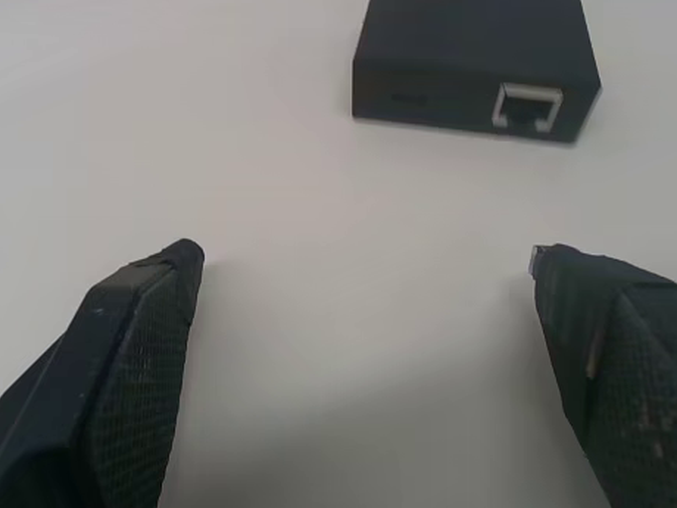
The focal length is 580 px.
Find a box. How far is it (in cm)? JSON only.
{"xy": [454, 56], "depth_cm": 13.4}
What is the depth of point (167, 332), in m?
0.083
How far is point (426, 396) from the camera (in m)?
0.097
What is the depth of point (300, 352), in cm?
10.0
